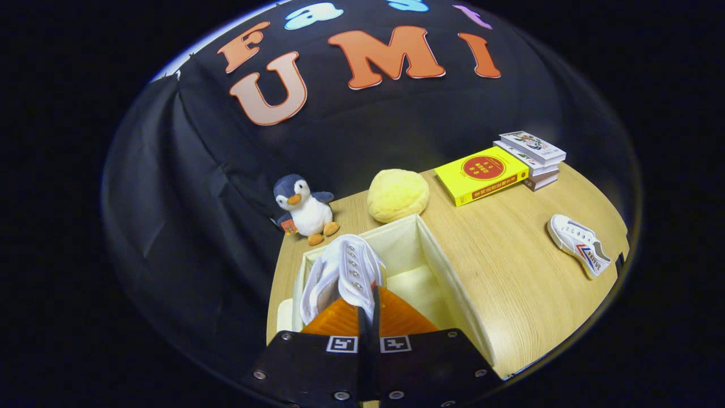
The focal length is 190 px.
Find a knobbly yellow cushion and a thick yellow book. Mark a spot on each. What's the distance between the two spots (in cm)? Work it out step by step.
Knobbly yellow cushion: pixel (399, 193), depth ≈ 42.1 cm
Thick yellow book: pixel (474, 176), depth ≈ 46.1 cm
Difference across the image ≈ 24.2 cm
Depth difference = 46.1 - 42.1 = 4.0 cm
Total distance = √(difference across the image² + depth difference²) = √(24.2² + 4.0²) = 24.5 cm
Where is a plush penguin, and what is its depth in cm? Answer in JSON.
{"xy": [306, 204], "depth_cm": 48.9}
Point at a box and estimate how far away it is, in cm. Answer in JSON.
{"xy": [421, 276], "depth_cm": 33.6}
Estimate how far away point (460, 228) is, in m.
0.410
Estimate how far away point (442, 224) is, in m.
0.440
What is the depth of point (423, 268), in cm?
34.7
